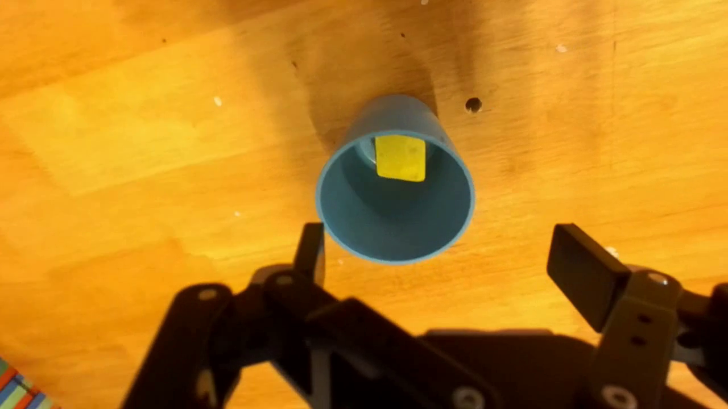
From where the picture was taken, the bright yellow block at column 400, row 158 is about 9.4 in away.
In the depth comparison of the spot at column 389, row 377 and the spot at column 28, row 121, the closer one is the spot at column 389, row 377.
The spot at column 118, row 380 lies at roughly 17.3 in from the camera.
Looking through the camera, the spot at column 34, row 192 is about 12.4 in away.
